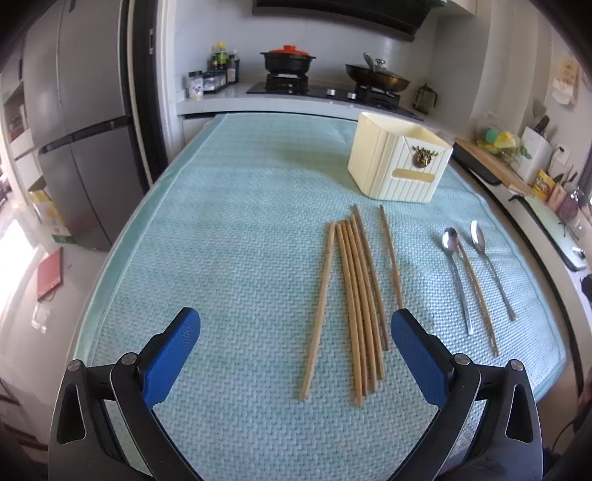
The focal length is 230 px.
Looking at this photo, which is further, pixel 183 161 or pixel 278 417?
pixel 183 161

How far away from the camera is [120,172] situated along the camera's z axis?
74.0 cm

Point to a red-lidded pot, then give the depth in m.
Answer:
[286,61], 0.732 m

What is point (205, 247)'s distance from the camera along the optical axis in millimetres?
271

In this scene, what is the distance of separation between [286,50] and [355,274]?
997 millimetres

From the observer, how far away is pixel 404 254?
0.953 feet

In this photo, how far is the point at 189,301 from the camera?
0.217m

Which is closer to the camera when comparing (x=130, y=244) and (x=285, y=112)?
(x=130, y=244)

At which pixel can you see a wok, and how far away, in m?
(377, 75), 0.720 m

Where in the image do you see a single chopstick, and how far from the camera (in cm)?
[479,298], 24.6 cm

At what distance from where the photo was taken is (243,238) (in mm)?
287

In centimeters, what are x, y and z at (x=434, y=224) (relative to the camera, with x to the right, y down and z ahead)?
(24.5, -3.6, 34.3)

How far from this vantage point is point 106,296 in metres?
0.197

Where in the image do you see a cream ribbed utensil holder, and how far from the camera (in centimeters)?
[400,158], 31.9 centimeters

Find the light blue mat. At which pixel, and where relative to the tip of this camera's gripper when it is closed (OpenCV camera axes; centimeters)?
[229, 229], offset (-8.5, -5.5, 16.5)

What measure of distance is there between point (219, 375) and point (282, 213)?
0.231 meters

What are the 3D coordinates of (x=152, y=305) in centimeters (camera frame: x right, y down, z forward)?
(-15.1, 6.5, 20.5)

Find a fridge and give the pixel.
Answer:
[77,122]

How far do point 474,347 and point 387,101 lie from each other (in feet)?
3.432

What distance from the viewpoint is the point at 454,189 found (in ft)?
1.501

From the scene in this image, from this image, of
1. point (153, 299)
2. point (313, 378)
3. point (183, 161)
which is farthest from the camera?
point (183, 161)

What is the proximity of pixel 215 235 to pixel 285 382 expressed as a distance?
19.8cm

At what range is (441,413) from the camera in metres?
0.043
